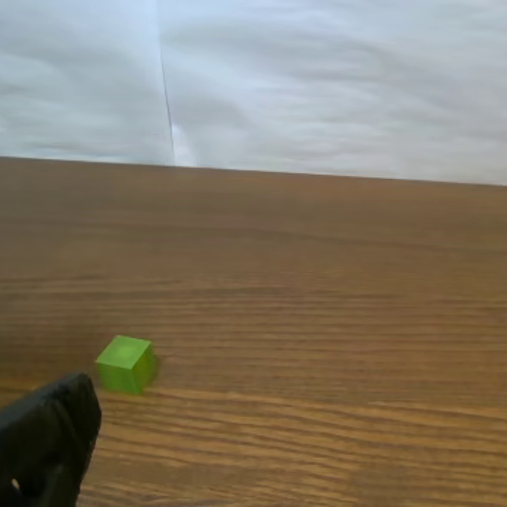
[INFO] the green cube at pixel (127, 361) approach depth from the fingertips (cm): 14
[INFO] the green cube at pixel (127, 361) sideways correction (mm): 137 to the left
